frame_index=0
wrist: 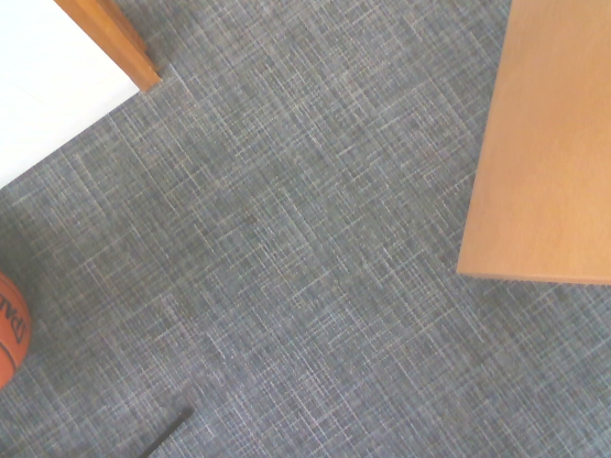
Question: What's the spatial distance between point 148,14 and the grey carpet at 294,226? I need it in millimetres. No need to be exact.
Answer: Approximately 422 millimeters

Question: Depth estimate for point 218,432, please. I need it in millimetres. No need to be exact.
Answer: Approximately 1070 millimeters

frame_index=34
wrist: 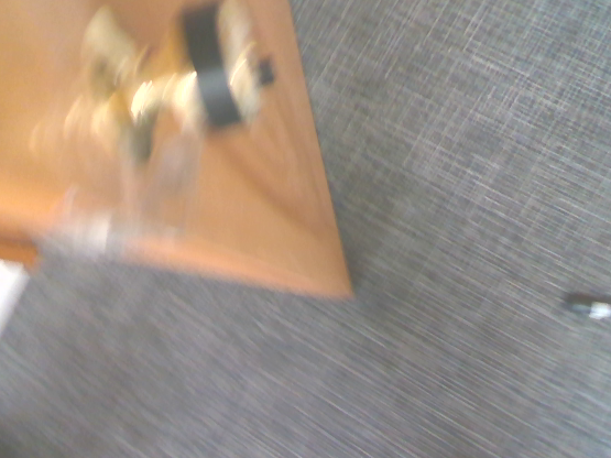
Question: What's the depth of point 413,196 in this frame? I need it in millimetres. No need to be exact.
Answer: Approximately 1201 millimeters

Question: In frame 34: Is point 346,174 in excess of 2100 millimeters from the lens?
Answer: No

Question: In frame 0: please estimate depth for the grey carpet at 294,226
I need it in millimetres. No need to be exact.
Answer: Approximately 1079 millimeters

